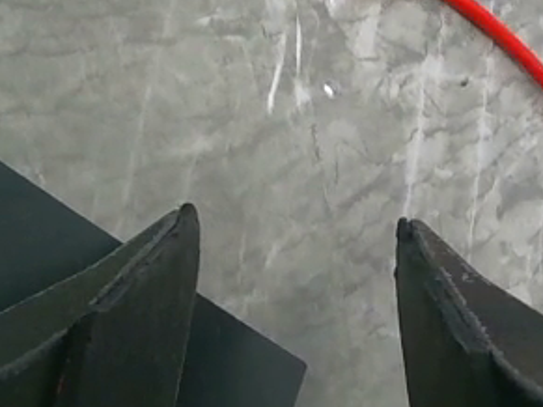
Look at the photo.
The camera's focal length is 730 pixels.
Q: Which one is deeper in the image, the point at (532, 269) or the point at (208, 144)?
A: That's the point at (532, 269).
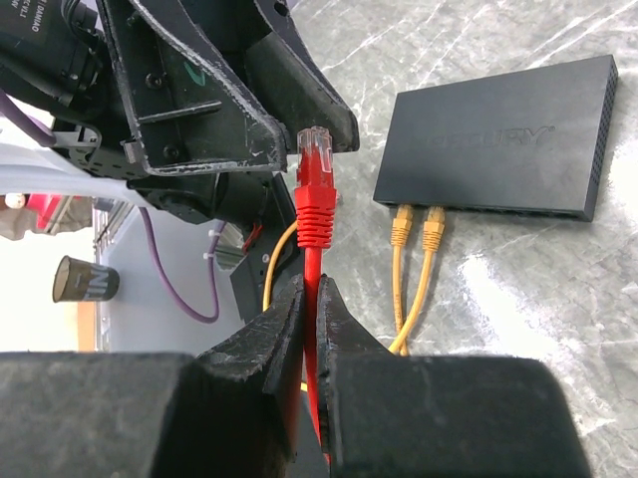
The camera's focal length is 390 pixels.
Q: Which one is deeper in the image, the point at (484, 78) or the point at (582, 349)?
A: That's the point at (484, 78).
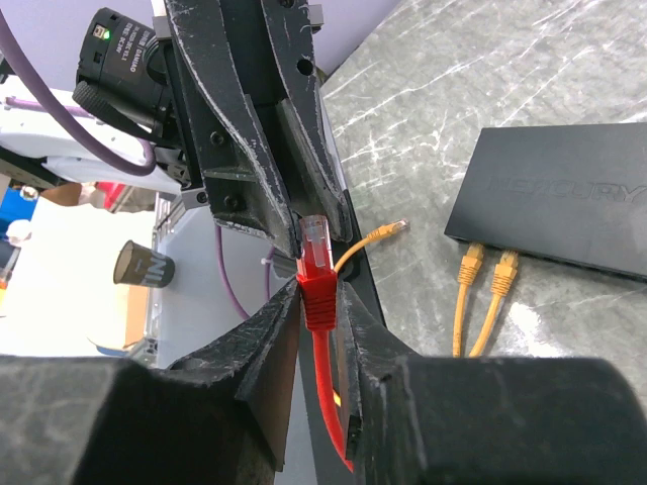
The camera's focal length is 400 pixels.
Q: Which one is deeper in the image, the point at (448, 91) or the point at (558, 225)?
A: That's the point at (448, 91).
